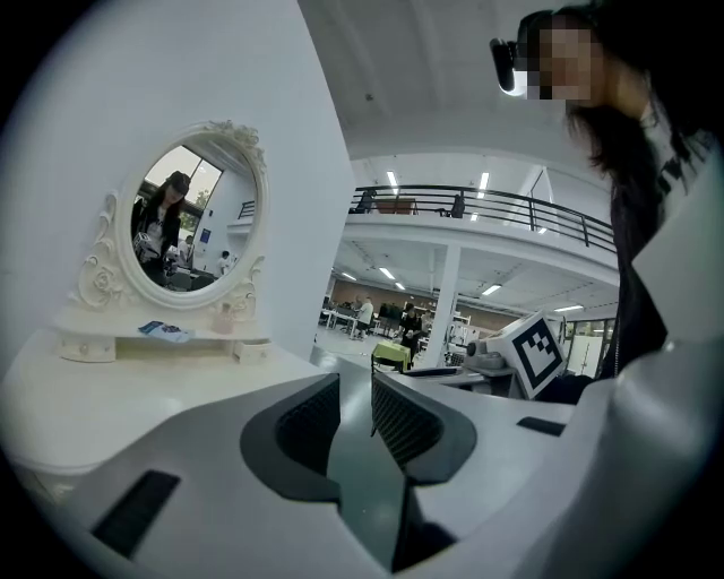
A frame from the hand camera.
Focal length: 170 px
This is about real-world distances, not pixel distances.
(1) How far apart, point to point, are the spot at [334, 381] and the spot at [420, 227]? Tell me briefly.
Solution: It's about 319.7 cm.
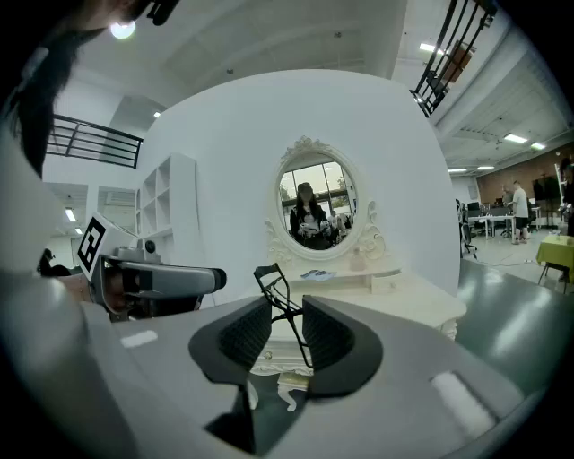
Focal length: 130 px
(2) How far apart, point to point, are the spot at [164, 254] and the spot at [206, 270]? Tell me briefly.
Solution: It's about 162.4 cm.
